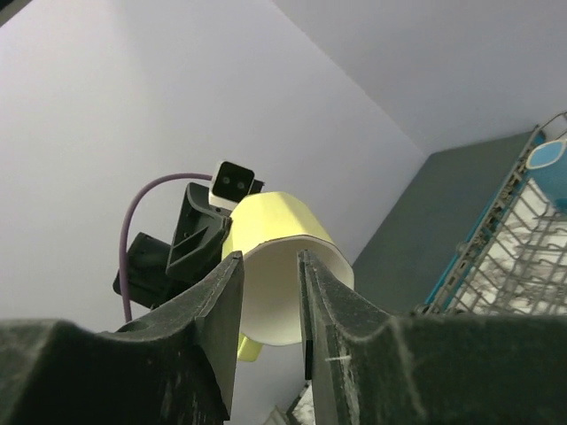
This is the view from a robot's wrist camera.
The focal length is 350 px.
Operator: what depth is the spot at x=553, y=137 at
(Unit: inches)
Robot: 26.5 in
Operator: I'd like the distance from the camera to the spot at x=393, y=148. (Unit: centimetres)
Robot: 92.3 cm
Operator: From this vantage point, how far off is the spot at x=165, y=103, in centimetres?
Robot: 74.0 cm
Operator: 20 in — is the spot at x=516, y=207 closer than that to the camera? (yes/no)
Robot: no
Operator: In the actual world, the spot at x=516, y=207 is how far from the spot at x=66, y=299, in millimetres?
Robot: 870 mm
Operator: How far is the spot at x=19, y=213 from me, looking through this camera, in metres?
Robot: 0.648 m
